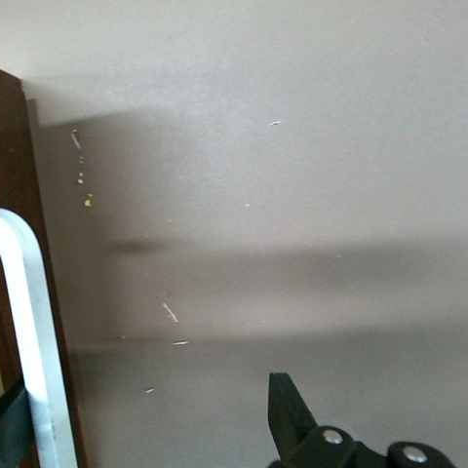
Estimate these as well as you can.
Relative to where the gripper currently aims, the white handle lies 4.7 cm left and 6.7 cm up.
